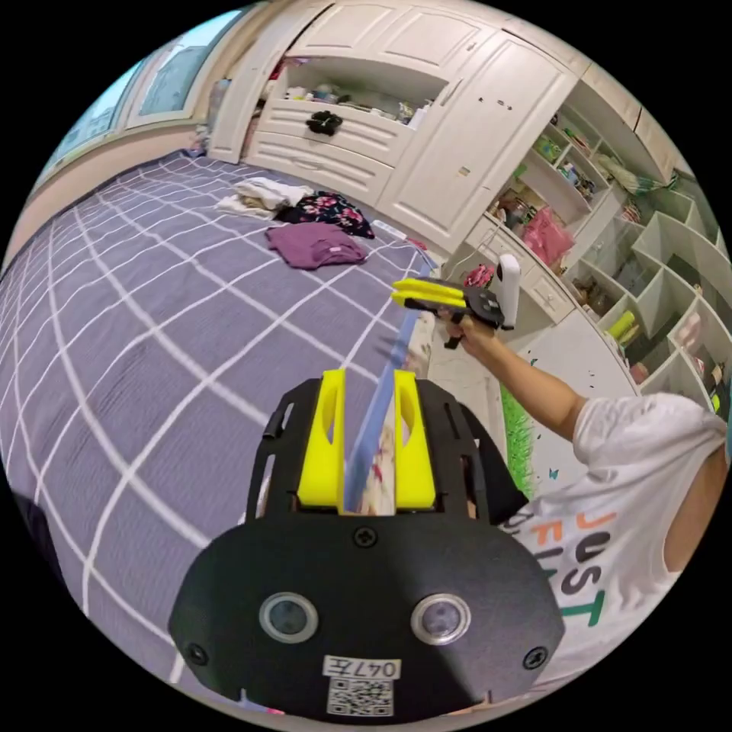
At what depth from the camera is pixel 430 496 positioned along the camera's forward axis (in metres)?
0.062

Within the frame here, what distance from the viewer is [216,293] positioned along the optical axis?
36.7 centimetres

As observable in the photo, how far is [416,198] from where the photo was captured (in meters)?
0.890

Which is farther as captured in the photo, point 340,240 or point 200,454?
point 340,240

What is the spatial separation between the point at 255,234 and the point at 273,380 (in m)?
0.543

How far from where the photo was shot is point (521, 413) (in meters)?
1.157

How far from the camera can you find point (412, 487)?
65 millimetres

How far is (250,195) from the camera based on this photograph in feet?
1.863

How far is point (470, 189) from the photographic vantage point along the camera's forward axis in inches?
30.46

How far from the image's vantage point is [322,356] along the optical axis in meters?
0.399

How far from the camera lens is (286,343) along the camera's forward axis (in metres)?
0.380

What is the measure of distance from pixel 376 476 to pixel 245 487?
0.631 ft

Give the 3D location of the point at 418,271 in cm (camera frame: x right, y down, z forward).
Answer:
(19.2, -40.0, 80.0)

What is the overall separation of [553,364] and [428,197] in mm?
1259

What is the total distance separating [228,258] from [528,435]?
157.6 cm

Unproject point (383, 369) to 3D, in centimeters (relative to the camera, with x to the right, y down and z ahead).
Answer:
(2.6, -0.4, 44.9)

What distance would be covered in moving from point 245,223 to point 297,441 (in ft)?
2.717

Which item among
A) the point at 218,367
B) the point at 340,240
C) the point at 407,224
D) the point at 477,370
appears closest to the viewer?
the point at 218,367

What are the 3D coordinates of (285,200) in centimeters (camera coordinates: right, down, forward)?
(-31.3, -62.6, 60.5)

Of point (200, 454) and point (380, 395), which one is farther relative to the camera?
point (380, 395)

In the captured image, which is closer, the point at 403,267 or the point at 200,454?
the point at 200,454

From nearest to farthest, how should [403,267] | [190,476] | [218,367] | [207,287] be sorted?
[190,476] < [218,367] < [207,287] < [403,267]

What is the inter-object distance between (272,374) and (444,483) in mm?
329
